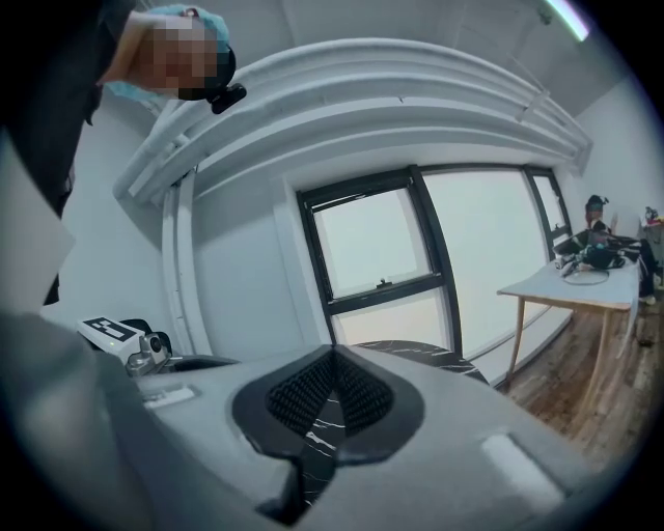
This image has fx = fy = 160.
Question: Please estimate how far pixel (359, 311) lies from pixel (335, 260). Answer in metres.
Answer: The distance is about 0.418 m.

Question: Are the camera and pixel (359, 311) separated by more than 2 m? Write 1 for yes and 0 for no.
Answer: 0

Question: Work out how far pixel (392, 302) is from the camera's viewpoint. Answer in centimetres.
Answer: Looks like 110.7 cm.

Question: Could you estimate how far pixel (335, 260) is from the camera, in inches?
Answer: It's about 45.9 in away.

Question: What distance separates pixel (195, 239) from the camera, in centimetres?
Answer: About 90.8 cm from the camera.

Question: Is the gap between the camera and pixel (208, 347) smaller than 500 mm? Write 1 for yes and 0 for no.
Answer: 0

